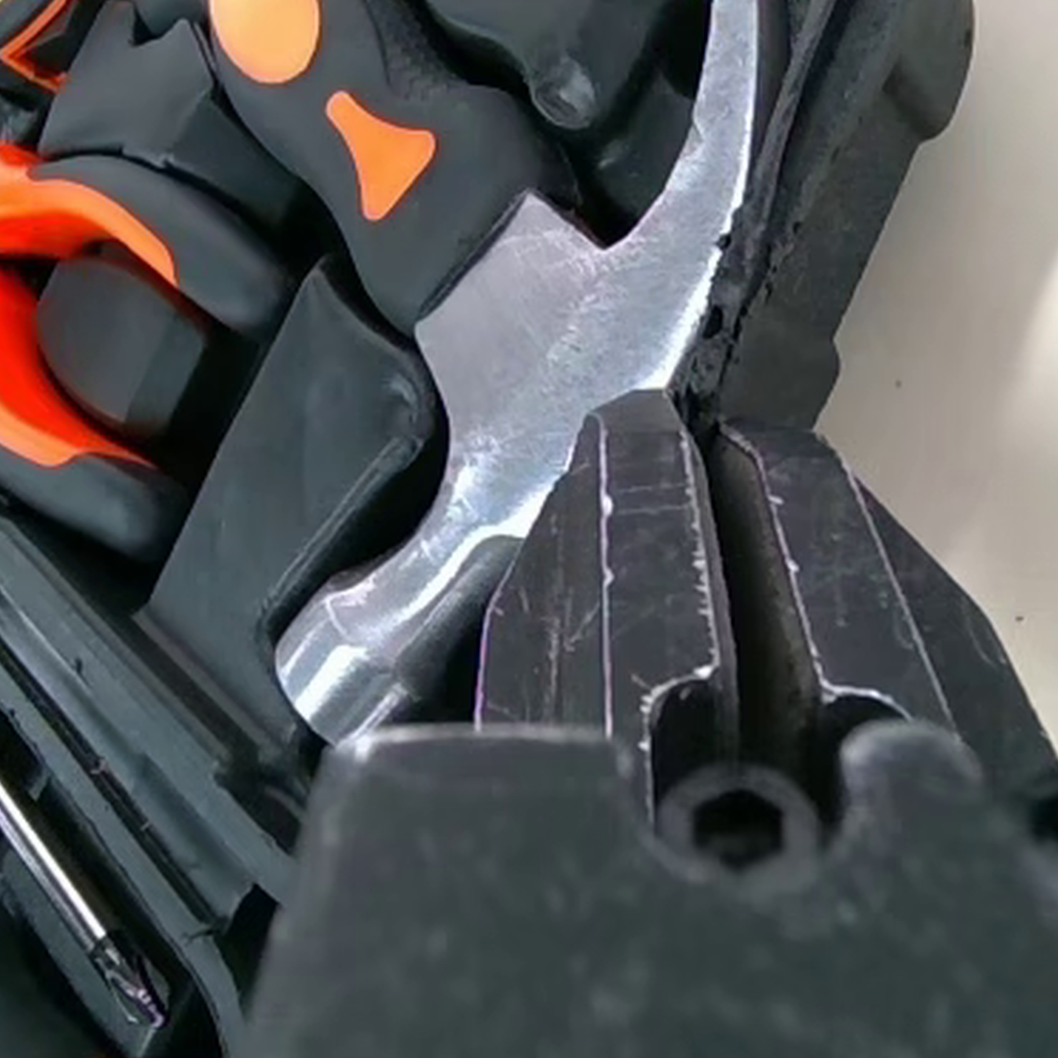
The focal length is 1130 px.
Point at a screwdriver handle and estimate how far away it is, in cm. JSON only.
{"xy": [422, 157], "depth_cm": 14.6}
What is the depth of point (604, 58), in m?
0.139
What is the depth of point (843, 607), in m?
0.068
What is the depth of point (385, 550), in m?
0.142
